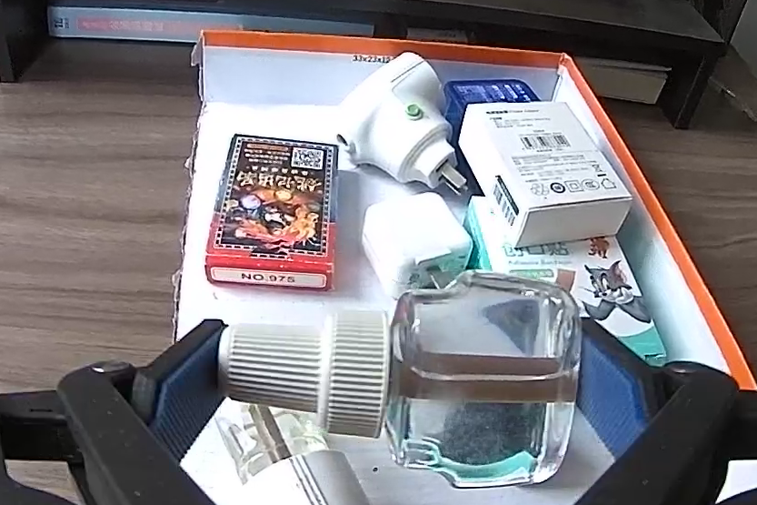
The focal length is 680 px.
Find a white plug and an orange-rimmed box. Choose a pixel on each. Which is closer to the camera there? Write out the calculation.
White plug: pixel (389, 124), depth: about 34.7 cm
Orange-rimmed box: pixel (263, 83), depth: about 39.7 cm
Compare the depths: 34.7 < 39.7
Answer: white plug
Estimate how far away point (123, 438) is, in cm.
7.9
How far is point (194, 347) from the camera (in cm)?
12.2
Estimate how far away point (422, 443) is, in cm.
12.5
